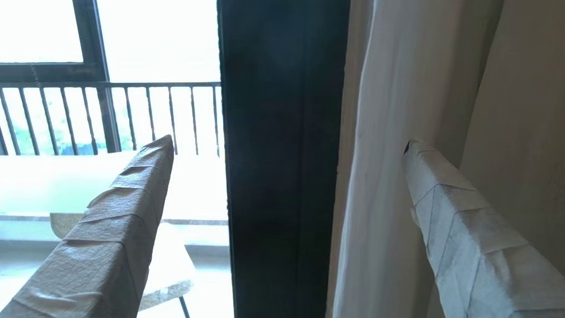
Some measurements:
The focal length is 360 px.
1. Can you tell how far point [189, 99] is from the camera in meters? Return JSON.
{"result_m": 1.99}
2. Can you tell how far point [100, 90] is from the camera in meters? Return JSON.
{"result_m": 1.99}
3. Can you tell how far point [121, 0] is from the camera in meters? Return JSON.
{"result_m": 1.86}
4. Can you tell how far point [161, 125] is from the camera in meters? Return JSON.
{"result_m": 2.03}
5. Can you tell how far point [314, 15] is from the camera in meters? Return JSON.
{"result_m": 0.37}
6. Can you tell how far point [234, 79] is from the camera in meters? Return JSON.
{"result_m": 0.39}
